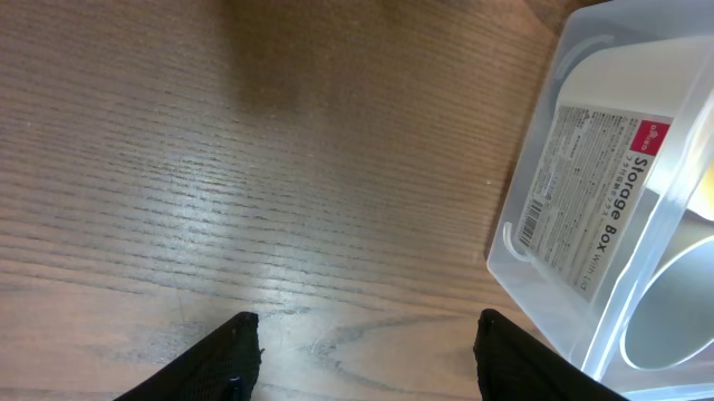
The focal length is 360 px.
Lining the jaws up with the container @ column 602, row 212 requires a translation of 3.9 inches to the right and 0.1 inches up.
For the fingertips to be even with the container @ column 602, row 212, the arm must advance 2.4 inches.
